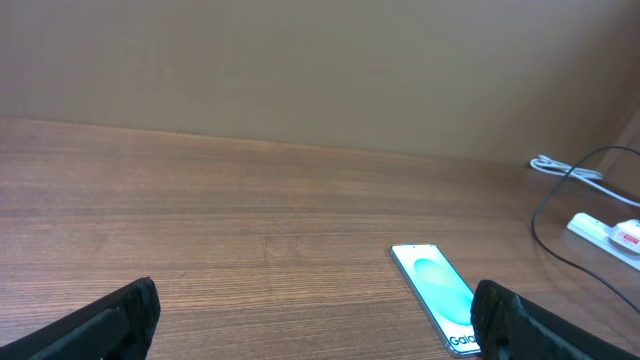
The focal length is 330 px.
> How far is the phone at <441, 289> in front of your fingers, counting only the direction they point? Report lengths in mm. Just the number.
197
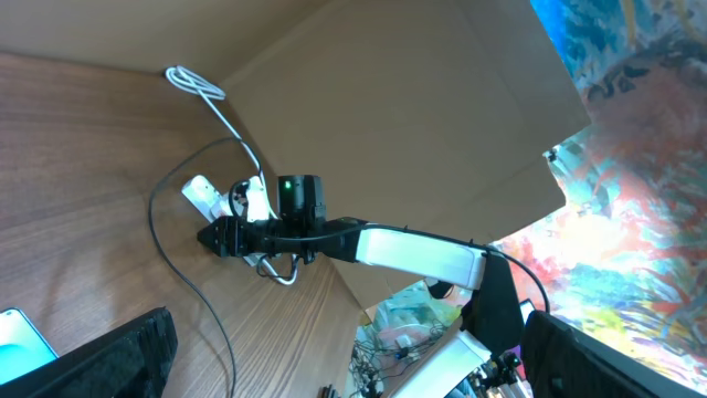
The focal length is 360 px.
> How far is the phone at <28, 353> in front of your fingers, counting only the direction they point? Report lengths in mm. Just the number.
161
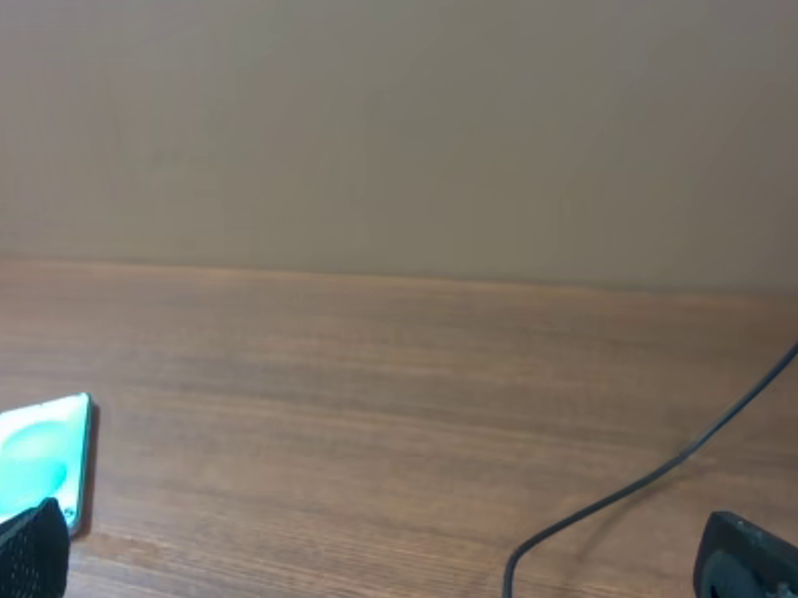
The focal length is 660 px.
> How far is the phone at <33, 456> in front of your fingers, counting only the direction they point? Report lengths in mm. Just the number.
261
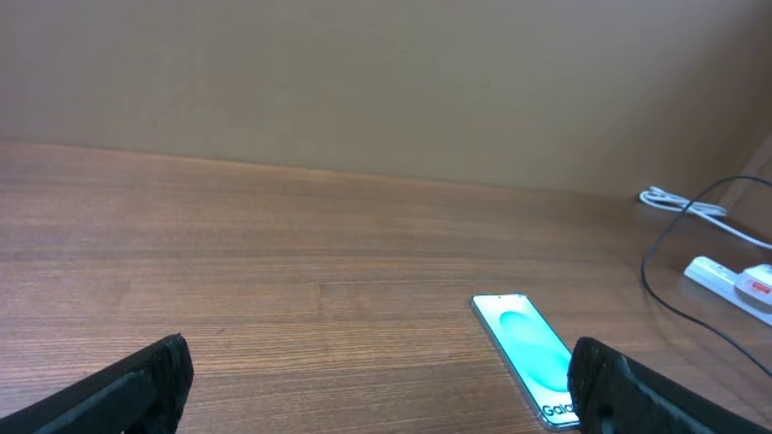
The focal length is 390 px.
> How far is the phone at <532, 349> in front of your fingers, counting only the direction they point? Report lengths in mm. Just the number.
197
